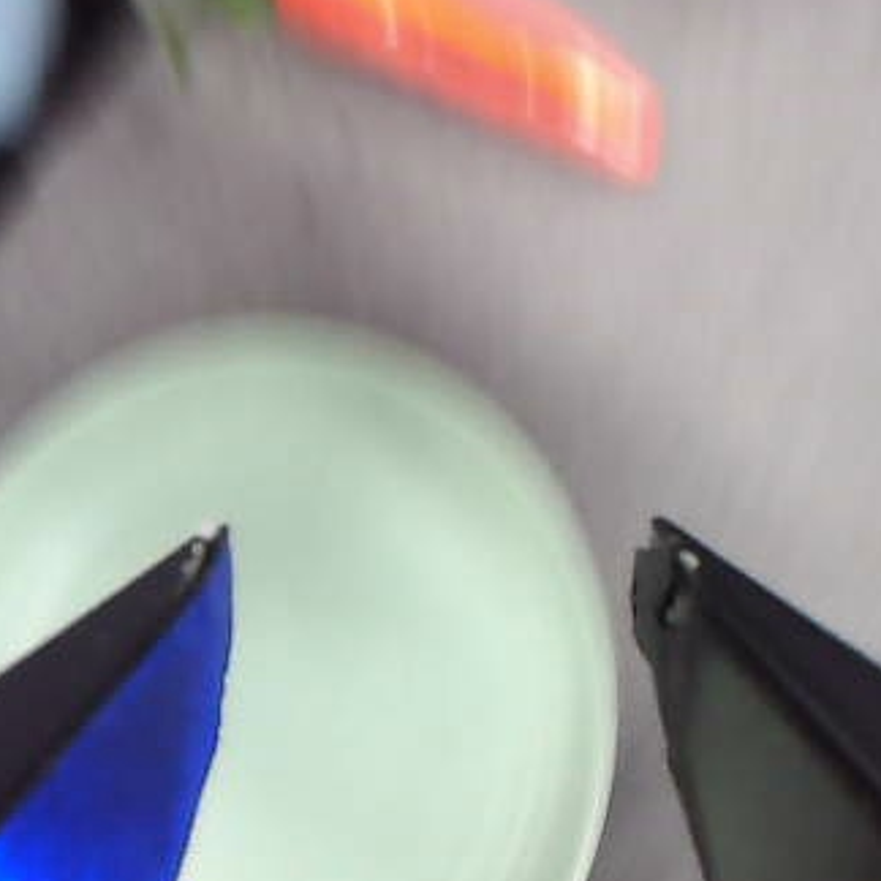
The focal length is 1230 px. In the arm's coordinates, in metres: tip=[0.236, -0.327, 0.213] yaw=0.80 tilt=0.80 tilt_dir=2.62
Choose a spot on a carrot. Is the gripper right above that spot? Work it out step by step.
Carrot: pixel (460, 17)
Spot straight below the gripper: (644, 733)
Gap right in the picture: about -0.039 m
Gap up in the picture: about 0.213 m
Picture right, in the arm's axes = (cos(yaw), sin(yaw)) = (cos(0.80), sin(0.80)) = (0.697, 0.717)
Picture up, in the arm's axes = (-sin(yaw), cos(yaw)) = (-0.717, 0.697)
Move = gap right * picture right + gap up * picture up = -0.039 * (0.697, 0.717) + 0.213 * (-0.717, 0.697) = (-0.180, 0.120) m
Goal = tip + move = (0.236, -0.327) + (-0.180, 0.120) = (0.056, -0.207) m
Length of the move = sqrt((-0.180)^2 + 0.120^2) = 0.216 m
Lined up (within 0.02 m)? 0.216 >= 0.02, so no
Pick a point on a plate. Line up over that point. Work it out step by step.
Plate: pixel (341, 613)
Spot straight below the gripper: (644, 733)
Gap right in the picture: about -0.079 m
Gap up in the picture: about 0.032 m
Picture right, in the arm's axes = (cos(yaw), sin(yaw)) = (cos(0.80), sin(0.80)) = (0.697, 0.717)
Picture up, in the arm's axes = (-sin(yaw), cos(yaw)) = (-0.717, 0.697)
Move = gap right * picture right + gap up * picture up = -0.079 * (0.697, 0.717) + 0.032 * (-0.717, 0.697) = (-0.078, -0.034) m
Goal = tip + move = (0.236, -0.327) + (-0.078, -0.034) = (0.158, -0.361) m
Length of the move = sqrt((-0.078)^2 + (-0.034)^2) = 0.085 m
Lined up before moving (within 0.02 m)? 0.085 >= 0.02, so no
